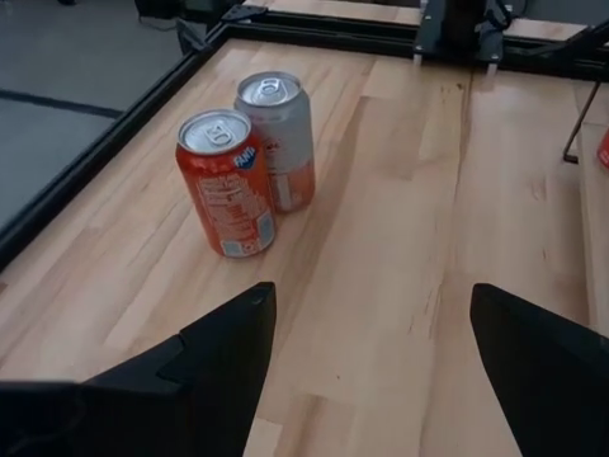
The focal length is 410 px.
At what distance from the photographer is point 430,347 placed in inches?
12.29

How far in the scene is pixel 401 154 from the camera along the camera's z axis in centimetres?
46.5

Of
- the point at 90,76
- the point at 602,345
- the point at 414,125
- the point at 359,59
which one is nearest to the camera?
the point at 602,345

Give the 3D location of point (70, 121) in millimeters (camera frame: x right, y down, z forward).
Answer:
(-1147, -528, 2122)

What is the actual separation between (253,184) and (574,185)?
33.8 centimetres

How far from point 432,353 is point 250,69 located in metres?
0.486

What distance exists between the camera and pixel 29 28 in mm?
2889

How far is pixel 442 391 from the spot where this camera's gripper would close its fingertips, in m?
0.221

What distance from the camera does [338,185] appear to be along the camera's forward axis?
0.439 metres

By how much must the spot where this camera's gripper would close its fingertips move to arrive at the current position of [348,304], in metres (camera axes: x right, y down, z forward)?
(0.018, 0.043, 0.236)

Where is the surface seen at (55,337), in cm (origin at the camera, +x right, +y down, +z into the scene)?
(-20.0, 8.7, 34.6)

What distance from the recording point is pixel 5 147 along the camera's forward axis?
78.63 inches

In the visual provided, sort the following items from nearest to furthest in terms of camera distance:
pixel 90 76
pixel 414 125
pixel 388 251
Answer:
1. pixel 388 251
2. pixel 414 125
3. pixel 90 76

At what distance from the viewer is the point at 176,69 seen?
603 millimetres

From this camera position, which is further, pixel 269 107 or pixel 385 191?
pixel 385 191

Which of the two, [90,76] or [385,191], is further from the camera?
[90,76]

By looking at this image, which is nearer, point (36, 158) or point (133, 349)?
point (133, 349)

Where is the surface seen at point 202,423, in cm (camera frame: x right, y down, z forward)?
(-1.6, 3.0, 6.4)

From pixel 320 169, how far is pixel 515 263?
223mm

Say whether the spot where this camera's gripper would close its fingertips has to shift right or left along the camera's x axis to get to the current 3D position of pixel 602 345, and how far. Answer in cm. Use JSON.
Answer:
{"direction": "right", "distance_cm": 3.2}

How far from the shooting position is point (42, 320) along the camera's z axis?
1.171 ft

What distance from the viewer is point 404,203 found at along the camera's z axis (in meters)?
0.415

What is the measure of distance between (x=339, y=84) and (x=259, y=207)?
307 millimetres

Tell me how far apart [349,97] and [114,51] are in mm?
2546

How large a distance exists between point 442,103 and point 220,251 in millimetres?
351

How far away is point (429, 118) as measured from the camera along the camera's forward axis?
508 mm

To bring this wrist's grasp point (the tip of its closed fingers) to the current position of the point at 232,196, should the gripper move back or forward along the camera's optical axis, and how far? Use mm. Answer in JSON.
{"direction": "forward", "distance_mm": 211}
